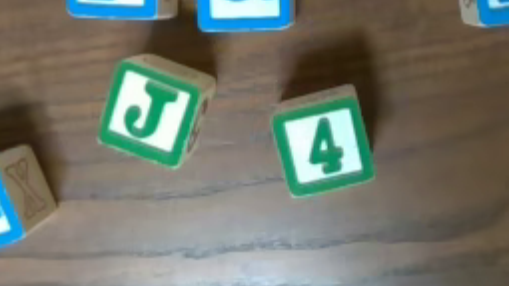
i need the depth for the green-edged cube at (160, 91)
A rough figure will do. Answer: ~22 cm.
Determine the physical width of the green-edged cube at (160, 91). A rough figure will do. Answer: ~3 cm.
